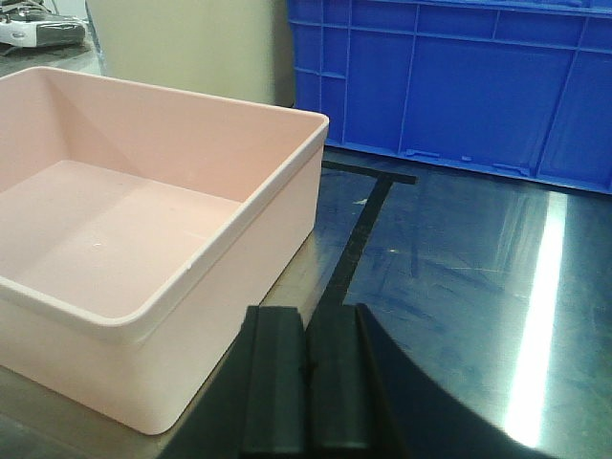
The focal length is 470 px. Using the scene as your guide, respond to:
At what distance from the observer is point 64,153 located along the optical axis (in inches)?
20.66

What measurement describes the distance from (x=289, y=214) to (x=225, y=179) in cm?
12.2

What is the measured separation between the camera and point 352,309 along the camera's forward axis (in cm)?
11.0

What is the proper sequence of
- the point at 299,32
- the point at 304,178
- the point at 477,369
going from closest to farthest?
the point at 477,369, the point at 304,178, the point at 299,32

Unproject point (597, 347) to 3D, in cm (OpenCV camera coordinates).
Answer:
(19.5, 9.0, 32.0)

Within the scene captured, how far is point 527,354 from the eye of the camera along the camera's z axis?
1.035 ft

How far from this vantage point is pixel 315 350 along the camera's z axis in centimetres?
9.5

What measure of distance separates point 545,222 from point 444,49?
188 mm

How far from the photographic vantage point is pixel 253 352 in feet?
0.302

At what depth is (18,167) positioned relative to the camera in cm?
48.5

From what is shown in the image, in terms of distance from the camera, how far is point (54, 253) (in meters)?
0.397

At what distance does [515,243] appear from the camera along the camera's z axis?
0.412 m

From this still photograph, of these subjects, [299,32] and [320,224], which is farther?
[299,32]

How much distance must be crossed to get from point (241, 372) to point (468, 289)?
1.024 ft

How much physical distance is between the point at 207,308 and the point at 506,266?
24.9 centimetres

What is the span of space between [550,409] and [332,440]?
26.4 centimetres

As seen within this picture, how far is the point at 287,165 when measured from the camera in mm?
309

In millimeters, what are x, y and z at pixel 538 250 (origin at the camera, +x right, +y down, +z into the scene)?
(198, 31, 405)

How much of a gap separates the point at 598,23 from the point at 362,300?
11.87 inches

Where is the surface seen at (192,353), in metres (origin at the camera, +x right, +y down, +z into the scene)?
(-0.063, 0.078, 0.266)

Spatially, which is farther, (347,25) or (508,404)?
(347,25)

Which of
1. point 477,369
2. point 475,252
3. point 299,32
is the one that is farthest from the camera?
point 299,32

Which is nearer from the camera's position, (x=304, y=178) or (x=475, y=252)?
(x=304, y=178)
